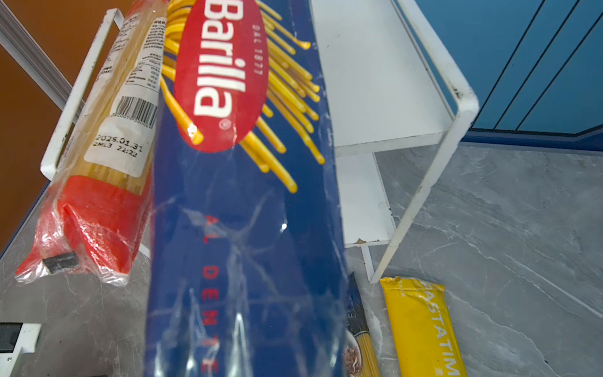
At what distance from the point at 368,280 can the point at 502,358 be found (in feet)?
0.61

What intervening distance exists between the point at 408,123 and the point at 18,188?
0.82 metres

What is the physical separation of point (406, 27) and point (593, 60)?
39.9 centimetres

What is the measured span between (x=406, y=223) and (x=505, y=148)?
16.59 inches

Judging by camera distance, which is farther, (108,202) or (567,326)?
(567,326)

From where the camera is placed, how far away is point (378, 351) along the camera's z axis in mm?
454

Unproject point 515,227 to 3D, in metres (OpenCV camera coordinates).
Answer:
(0.339, 0.058, 0.542)

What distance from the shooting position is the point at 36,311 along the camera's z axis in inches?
19.09

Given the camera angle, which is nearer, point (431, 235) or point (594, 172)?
point (431, 235)

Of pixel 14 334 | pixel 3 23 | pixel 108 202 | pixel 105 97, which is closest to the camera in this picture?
pixel 108 202

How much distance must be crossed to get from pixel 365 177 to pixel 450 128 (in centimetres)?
19.9

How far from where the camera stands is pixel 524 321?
474 millimetres

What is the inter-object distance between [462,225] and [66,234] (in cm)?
56.1

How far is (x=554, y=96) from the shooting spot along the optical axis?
55.2 centimetres

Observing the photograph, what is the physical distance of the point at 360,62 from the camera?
25.5 centimetres

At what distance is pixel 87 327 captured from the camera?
472mm

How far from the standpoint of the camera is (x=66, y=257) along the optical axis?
0.15m

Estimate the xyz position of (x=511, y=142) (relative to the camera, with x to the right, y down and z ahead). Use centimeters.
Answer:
(39.0, -8.4, 62.7)

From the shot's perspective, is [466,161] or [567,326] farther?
[466,161]

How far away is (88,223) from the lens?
0.493 ft

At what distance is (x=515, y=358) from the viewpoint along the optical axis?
451mm

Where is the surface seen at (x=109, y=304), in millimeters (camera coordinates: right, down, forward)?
(-344, 194, 490)

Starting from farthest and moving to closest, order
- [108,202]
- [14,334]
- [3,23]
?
[3,23], [14,334], [108,202]
